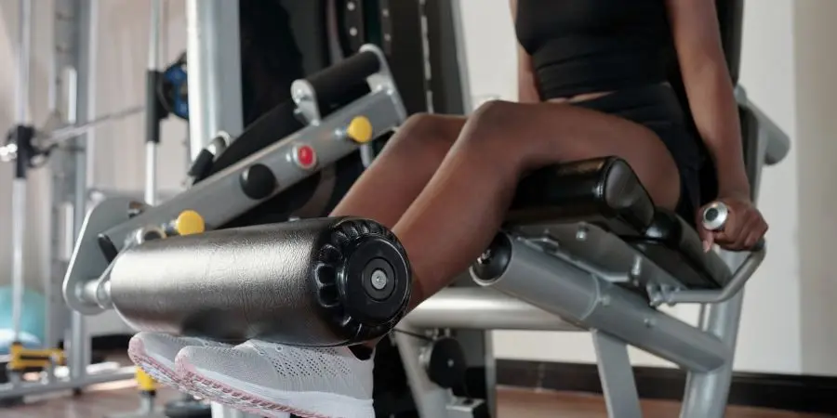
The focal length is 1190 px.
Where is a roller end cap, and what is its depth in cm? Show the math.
Location: (364, 279)
Endpoints: (355, 219), (371, 338)
Size in pixels = sqrt((371 - 355)**2 + (338 - 219)**2) = 120 px
True size ~ 12.5 cm
Distance = focal length * true size / size in pixels = 1190 * 12.5 / 120 = 124.0 cm
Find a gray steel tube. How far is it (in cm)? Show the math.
Location: (596, 305)
Endpoints: (483, 260), (724, 360)
Size in pixels = sqrt((724 - 483)**2 + (360 - 260)**2) = 261 px
True size ~ 39.5 cm
Distance = focal length * true size / size in pixels = 1190 * 39.5 / 261 = 180.1 cm
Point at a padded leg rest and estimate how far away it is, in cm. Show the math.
Location: (269, 282)
Endpoints: (110, 288), (408, 280)
Size in pixels = sqrt((408 - 110)**2 + (288 - 280)**2) = 298 px
True size ~ 31.9 cm
Distance = focal length * true size / size in pixels = 1190 * 31.9 / 298 = 127.4 cm
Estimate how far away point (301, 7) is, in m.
2.272
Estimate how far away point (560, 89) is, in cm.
196.6
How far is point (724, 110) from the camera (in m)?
1.805
